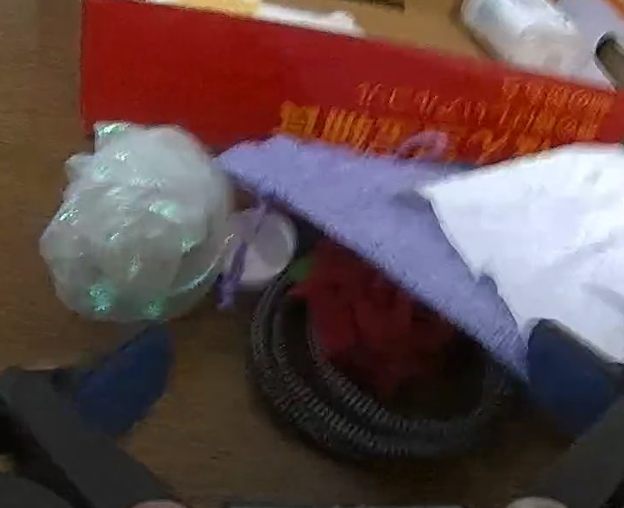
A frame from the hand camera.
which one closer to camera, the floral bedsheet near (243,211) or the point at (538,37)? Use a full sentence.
I can't spot any floral bedsheet.
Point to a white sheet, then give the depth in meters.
(563,231), 0.213 metres
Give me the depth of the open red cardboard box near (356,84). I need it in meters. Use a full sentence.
The open red cardboard box near (356,84) appears at a camera distance of 0.262 metres.
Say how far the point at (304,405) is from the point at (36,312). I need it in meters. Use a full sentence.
The vector from the point at (304,405) to the point at (36,312) has a length of 0.097 metres.
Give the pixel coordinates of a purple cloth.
(374,214)
